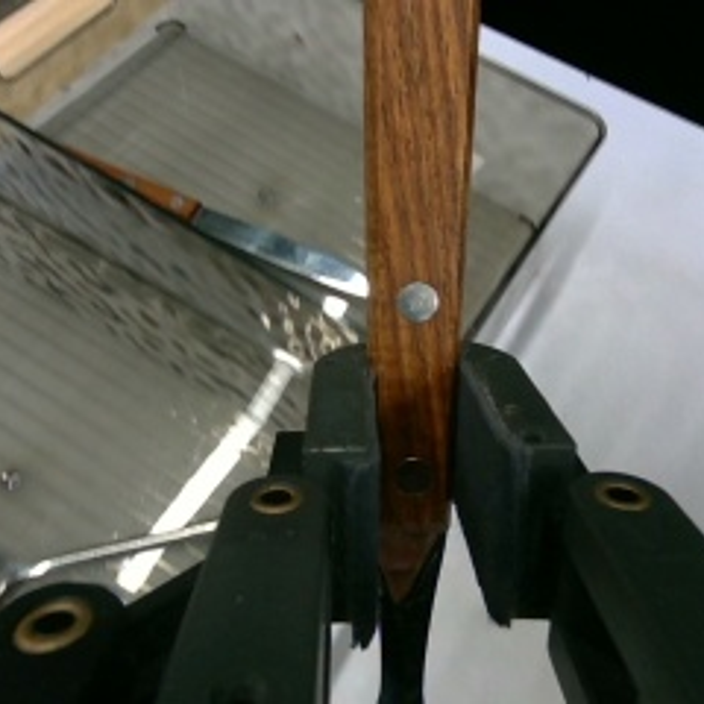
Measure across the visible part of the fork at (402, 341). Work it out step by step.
Actual size ≈ 1.2 cm
Opposite edges: (368, 341), (459, 341)
Apparent size = 459 − 368 = 91 px
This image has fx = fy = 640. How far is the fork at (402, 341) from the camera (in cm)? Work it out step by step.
Distance = focal length × actual size ÷ apparent size = 640 × 1.2 ÷ 91 = 8.4 cm
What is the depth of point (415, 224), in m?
0.078
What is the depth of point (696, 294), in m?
0.332
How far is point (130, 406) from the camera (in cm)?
27.8
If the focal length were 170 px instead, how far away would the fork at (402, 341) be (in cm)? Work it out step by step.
Distance = focal length × actual size ÷ apparent size = 170 × 1.2 ÷ 91 = 2.2 cm
